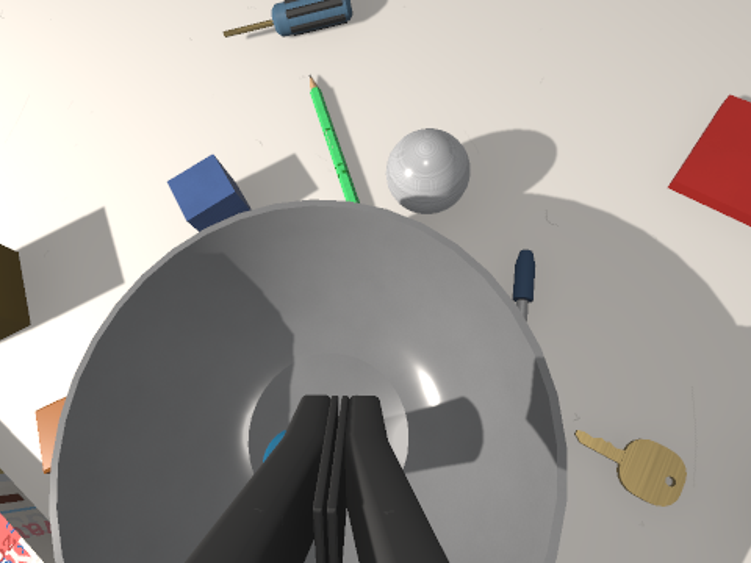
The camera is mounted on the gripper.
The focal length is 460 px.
Quick one: gripper-relative move to the block @ (207, 194), all three components?
=> Left 8.1 cm, up 4.4 cm, forward 13.6 cm.
Which ways, and how much each, should the gripper shift so its fingertips land on the pencil @ (332, 143)?
=> Left 1.7 cm, up 6.8 cm, forward 17.4 cm.
Which would be closer to the fingertips, the plug @ (524, 280) or the bowl @ (283, 338)?
=> The bowl.
